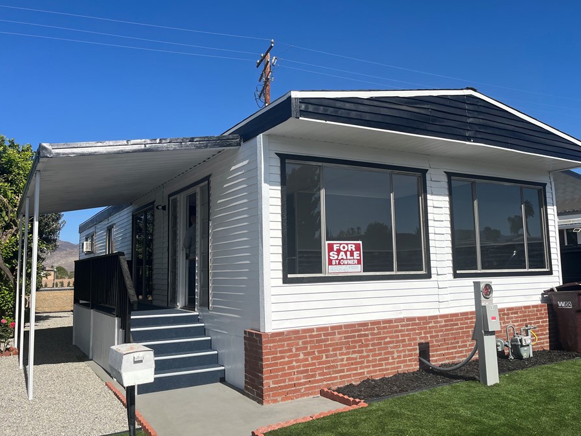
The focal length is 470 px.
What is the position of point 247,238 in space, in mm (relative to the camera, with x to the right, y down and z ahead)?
(-580, 282, 6366)

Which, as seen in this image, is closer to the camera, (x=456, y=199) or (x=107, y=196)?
(x=456, y=199)

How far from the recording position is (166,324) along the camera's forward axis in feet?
24.4

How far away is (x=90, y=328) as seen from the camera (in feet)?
29.4

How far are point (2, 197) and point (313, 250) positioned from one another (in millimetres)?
8831

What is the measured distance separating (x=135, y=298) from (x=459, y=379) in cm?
449

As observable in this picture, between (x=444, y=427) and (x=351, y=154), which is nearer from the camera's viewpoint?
(x=444, y=427)

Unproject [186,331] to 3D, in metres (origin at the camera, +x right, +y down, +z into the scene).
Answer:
(-1.62, 1.76, 7.36)

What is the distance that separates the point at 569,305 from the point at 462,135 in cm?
385

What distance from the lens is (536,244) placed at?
8.88 m

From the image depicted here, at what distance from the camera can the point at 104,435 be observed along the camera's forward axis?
4.66m

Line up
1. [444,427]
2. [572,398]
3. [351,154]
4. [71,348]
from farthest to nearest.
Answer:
[71,348] → [351,154] → [572,398] → [444,427]

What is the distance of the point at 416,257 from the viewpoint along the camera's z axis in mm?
7239

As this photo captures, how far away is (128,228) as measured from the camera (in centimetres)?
1252

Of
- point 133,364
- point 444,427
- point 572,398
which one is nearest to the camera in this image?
point 133,364

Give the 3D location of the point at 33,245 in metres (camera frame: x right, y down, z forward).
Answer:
(-3.21, 0.34, 5.97)

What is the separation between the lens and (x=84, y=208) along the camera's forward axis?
1124cm

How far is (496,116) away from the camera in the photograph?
766cm

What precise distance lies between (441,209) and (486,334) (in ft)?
7.22

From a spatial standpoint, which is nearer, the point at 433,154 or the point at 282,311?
the point at 282,311

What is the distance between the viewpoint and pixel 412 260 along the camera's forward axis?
23.6 ft

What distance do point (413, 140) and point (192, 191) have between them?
13.1ft

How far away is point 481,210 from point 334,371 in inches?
159
